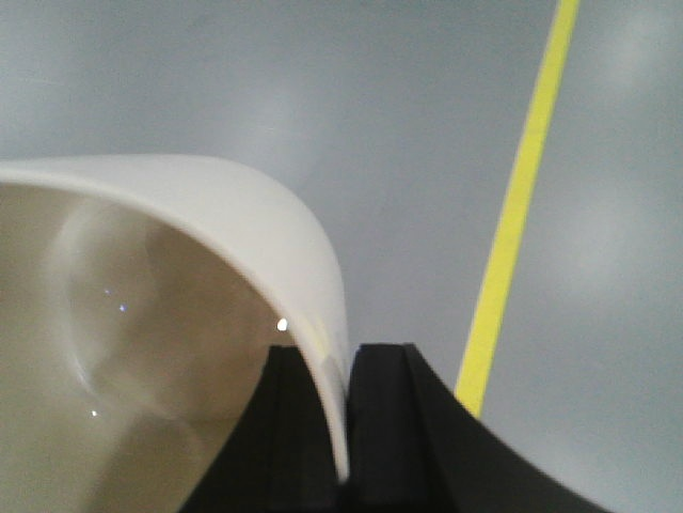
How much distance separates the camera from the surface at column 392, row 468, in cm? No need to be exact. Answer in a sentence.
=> The surface at column 392, row 468 has a depth from the camera of 8 cm.
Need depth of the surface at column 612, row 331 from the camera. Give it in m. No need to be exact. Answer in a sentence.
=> Relative to the camera, the surface at column 612, row 331 sits at a depth of 1.14 m.
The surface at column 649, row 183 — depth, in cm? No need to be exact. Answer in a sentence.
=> The distance between the lens and the surface at column 649, row 183 is 135 cm.
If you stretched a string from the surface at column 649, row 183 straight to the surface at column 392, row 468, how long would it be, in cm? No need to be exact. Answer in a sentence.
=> From the surface at column 649, row 183 to the surface at column 392, row 468 it is 149 cm.
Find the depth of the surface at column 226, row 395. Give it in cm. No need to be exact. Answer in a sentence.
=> The distance from the camera to the surface at column 226, row 395 is 18 cm.
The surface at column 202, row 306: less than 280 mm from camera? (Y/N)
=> Y
